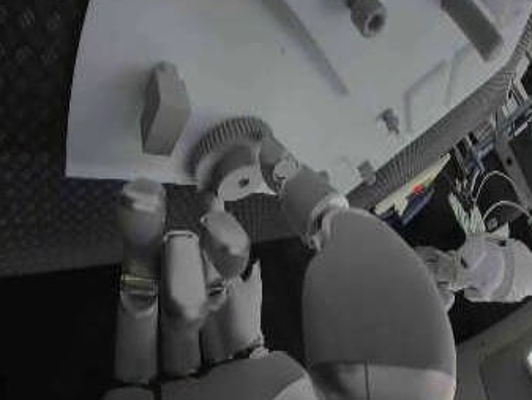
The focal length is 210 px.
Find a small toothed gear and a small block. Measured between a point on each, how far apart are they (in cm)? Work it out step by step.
Small toothed gear: pixel (229, 149), depth ≈ 11.7 cm
Small block: pixel (164, 105), depth ≈ 6.0 cm
Gap in the image plane ≈ 1.3 cm
Depth gap = 11.7 - 6.0 = 5.7 cm
Straight-line distance = √(gap in the image plane² + depth gap²) = √(1.3² + 5.7²) = 5.8 cm
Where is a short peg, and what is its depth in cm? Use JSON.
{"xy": [365, 10], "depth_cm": 5.7}
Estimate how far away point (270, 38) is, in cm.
8.2
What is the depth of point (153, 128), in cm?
6.5
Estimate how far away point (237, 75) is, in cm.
9.2
